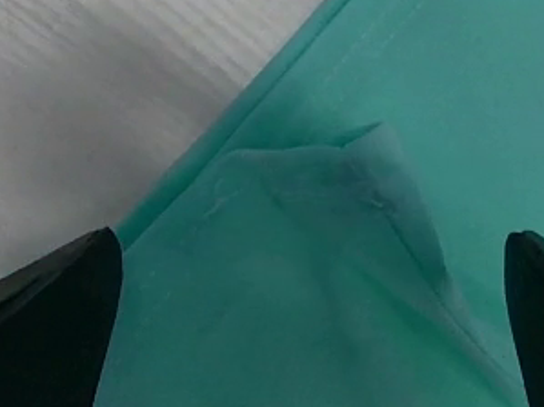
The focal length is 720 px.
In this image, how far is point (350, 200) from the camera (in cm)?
18.1

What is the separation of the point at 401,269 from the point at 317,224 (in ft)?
0.088

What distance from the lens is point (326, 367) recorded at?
0.192 metres

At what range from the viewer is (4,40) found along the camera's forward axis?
0.529 ft

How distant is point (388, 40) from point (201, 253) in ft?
0.234

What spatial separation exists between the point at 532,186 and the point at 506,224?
0.043 feet

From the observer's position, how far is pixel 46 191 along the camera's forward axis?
6.66 inches

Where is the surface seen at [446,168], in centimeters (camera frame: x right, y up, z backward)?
(4.7, 1.0, -18.9)

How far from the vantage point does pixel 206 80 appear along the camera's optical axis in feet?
0.564

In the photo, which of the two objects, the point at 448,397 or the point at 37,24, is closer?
the point at 37,24

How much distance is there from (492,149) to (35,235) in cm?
11.8

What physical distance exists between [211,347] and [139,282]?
0.025 m

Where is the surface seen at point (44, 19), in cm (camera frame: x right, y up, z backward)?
(-5.0, 4.1, -16.2)

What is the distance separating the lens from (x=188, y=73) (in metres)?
0.171

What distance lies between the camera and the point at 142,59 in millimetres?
168

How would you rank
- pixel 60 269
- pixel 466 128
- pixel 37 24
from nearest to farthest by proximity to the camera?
pixel 60 269 → pixel 37 24 → pixel 466 128

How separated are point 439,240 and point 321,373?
0.156 ft

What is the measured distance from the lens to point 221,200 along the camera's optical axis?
178 mm

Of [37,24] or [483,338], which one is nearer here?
[37,24]

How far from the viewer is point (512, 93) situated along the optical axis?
190mm

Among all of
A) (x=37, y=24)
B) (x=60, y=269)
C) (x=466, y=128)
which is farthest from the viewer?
(x=466, y=128)

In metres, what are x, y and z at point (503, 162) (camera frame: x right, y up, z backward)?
(0.064, 0.011, -0.193)
